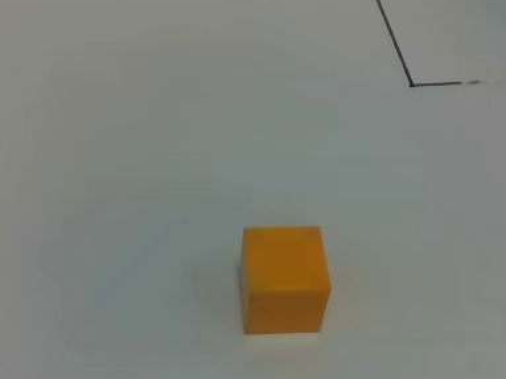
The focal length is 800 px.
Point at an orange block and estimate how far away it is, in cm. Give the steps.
Location: (284, 277)
Opposite edges: (285, 227), (285, 332)
Span in pixels = 332 - 227 = 105 px
Real span ≈ 5.4 cm
Distance from the camera = focal length · real span / span in pixels = 800 · 5.4 / 105 = 41.1 cm
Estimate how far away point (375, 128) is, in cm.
51.6
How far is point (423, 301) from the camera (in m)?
0.440
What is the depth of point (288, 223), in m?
0.466
